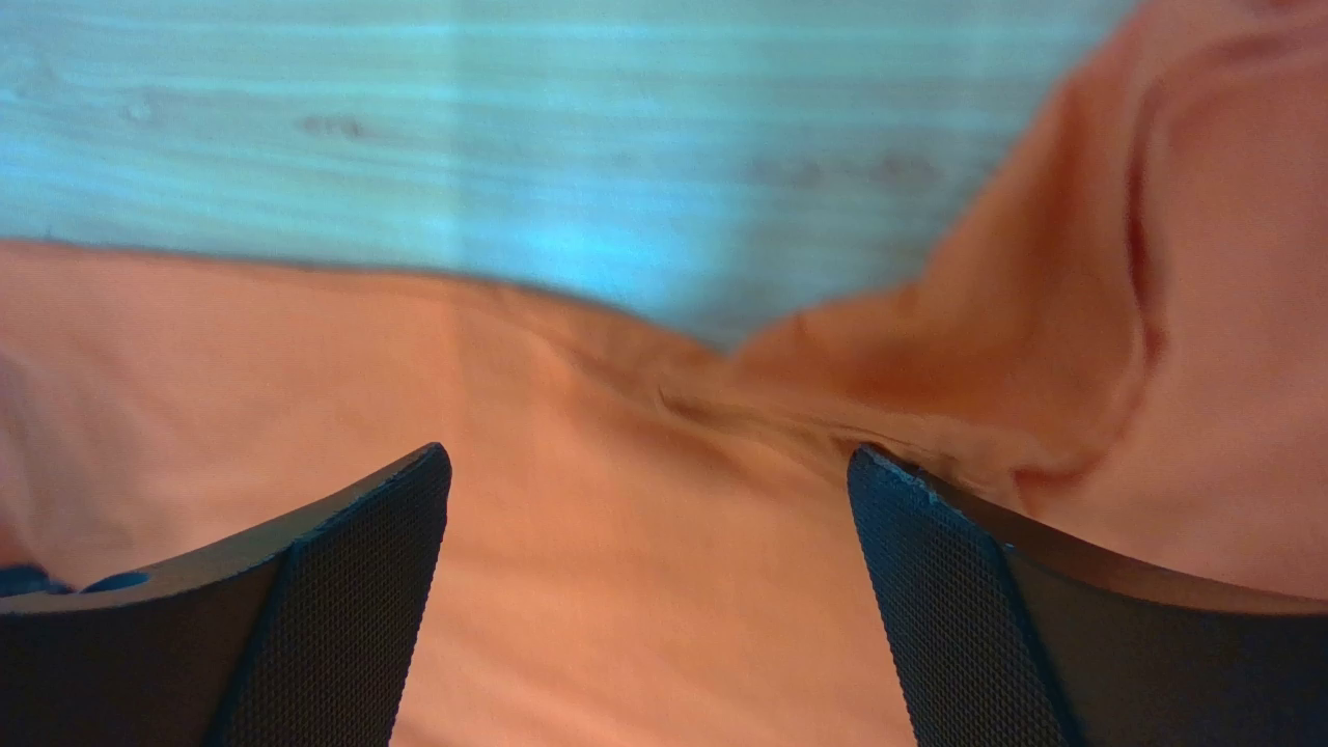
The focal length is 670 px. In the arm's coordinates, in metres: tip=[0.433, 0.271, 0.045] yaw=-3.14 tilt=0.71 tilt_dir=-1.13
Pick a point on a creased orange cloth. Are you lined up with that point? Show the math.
Creased orange cloth: at (1090, 369)
Spot straight below the gripper: (689, 413)
Offset right in the image ≈ 0.087 m
Offset up in the image ≈ 0.019 m
Image right, in the arm's axes = (cos(yaw), sin(yaw)) = (cos(-3.14), sin(-3.14)) = (-1.000, -0.002)
Image up, in the arm's axes = (-sin(yaw), cos(yaw)) = (0.002, -1.000)
Move = offset right × image right + offset up × image up = 0.087 × (-1.000, -0.002) + 0.019 × (0.002, -1.000) = (-0.087, -0.019) m
Target = tip + move = (0.433, 0.271) + (-0.087, -0.019) = (0.346, 0.252) m
Distance to move = √((-0.087)² + (-0.019)²) = 0.089 m
Lined up (within 0.02 m)? 0.089 ≥ 0.02, so no
